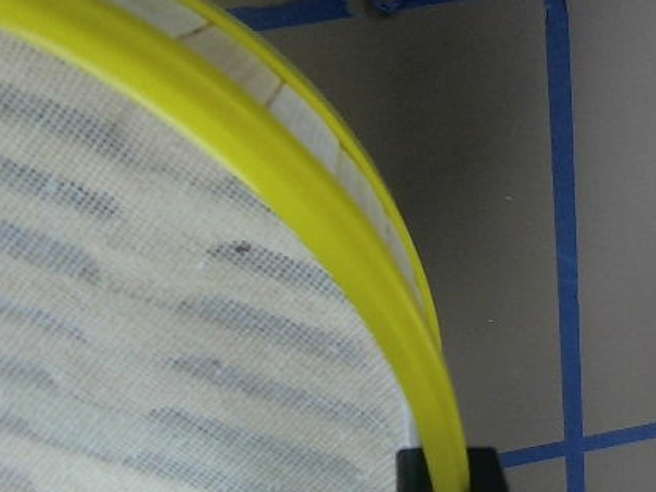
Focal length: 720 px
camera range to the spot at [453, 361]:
13.8 inches
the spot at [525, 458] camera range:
14.9 inches
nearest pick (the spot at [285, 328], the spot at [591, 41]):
the spot at [285, 328]
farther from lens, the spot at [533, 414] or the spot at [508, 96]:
the spot at [533, 414]
